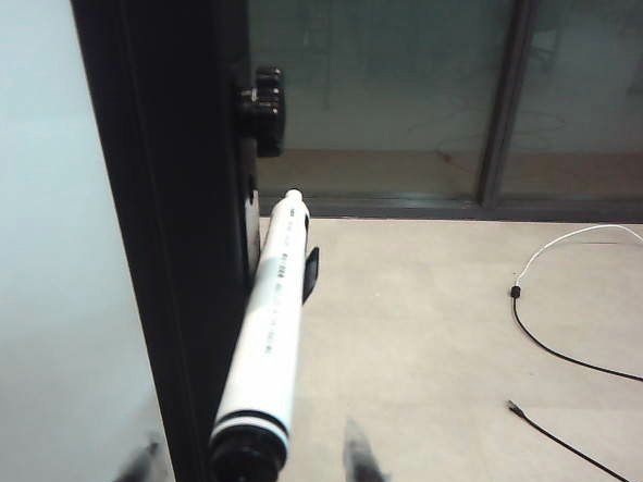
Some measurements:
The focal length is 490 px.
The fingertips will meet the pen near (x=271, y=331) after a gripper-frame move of 0.0 inches right, 0.2 inches up and 1.2 inches forward.
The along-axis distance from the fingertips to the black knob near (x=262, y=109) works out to 2.3 inches.
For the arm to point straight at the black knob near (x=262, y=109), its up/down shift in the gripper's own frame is 2.0 inches up.
